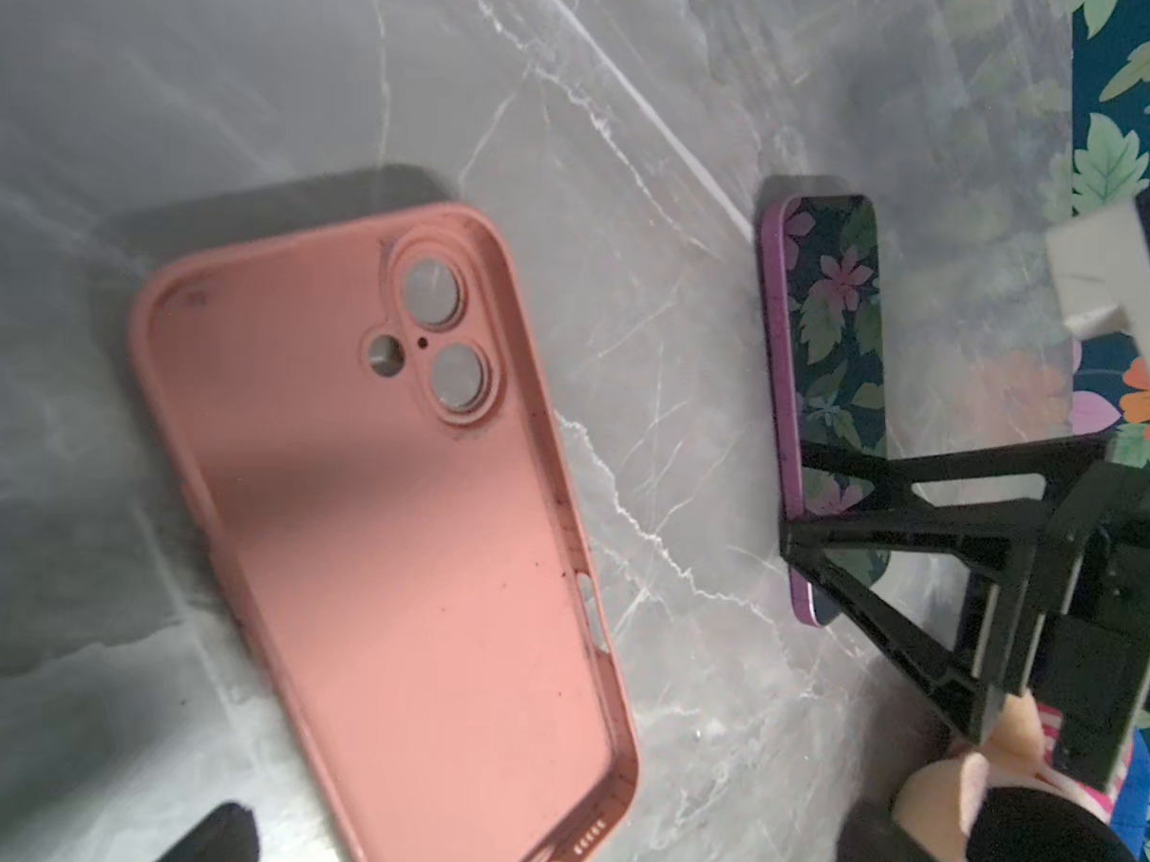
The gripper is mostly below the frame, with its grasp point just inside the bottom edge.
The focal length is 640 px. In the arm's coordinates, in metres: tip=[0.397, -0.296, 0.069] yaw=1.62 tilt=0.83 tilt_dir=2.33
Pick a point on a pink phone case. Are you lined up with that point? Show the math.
Pink phone case: at (397, 542)
Going straight down, the gripper lands at: (381, 739)
Offset right in the picture ~ 0.002 m
Offset up in the picture ~ 0.040 m
Picture right, in the arm's axes = (cos(yaw), sin(yaw)) = (cos(1.62), sin(1.62)) = (-0.049, 0.999)
Picture up, in the arm's axes = (-sin(yaw), cos(yaw)) = (-0.999, -0.049)
Move = offset right * picture right + offset up * picture up = 0.002 * (-0.049, 0.999) + 0.040 * (-0.999, -0.049) = (-0.040, 0.000) m
New position = tip + move = (0.397, -0.296) + (-0.040, 0.000) = (0.357, -0.296) m
Length of the move = sqrt((-0.040)**2 + 0.000**2) = 0.040 m
Lined up (within 0.02 m)? 0.040 >= 0.02, so no
